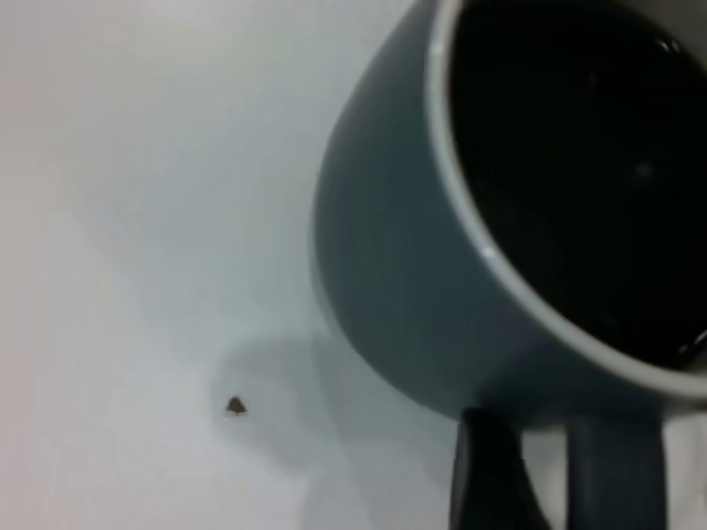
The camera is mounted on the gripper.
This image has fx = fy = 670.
* **camera-to-pixel (231,460) distance:** 6.6 in
* **camera depth of pixel (74,361):** 6.5 in
* **depth at pixel (220,89):** 7.2 in
* **straight-line distance pixel (103,430) to pixel (220,89):** 3.6 in
* **range to pixel (227,354):** 6.8 in
